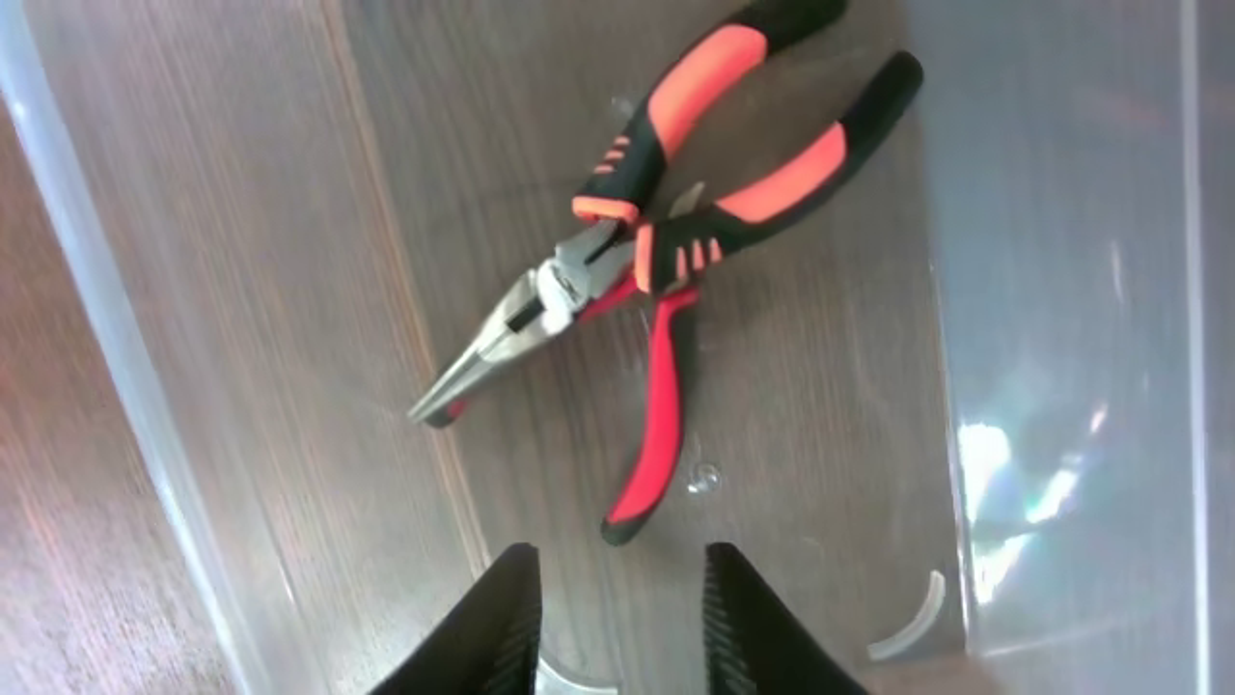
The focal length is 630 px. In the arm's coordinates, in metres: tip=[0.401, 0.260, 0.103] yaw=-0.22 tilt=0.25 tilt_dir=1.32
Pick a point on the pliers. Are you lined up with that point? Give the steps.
Pliers: pixel (631, 257)
Spot straight below the gripper: (611, 390)
Gap right in the image ~ 0.005 m
Gap up in the image ~ 0.044 m
Image right, in the arm's axes = (cos(yaw), sin(yaw)) = (cos(-0.22), sin(-0.22)) = (0.976, -0.218)
Image up, in the arm's axes = (-sin(yaw), cos(yaw)) = (0.218, 0.976)
Move = gap right * image right + gap up * image up = 0.005 * (0.976, -0.218) + 0.044 * (0.218, 0.976) = (0.014, 0.042) m
Goal = tip + move = (0.401, 0.260) + (0.014, 0.042) = (0.415, 0.302) m
Length of the move = sqrt(0.014**2 + 0.042**2) = 0.044 m
Lined up (within 0.02 m)? 0.044 >= 0.02, so no
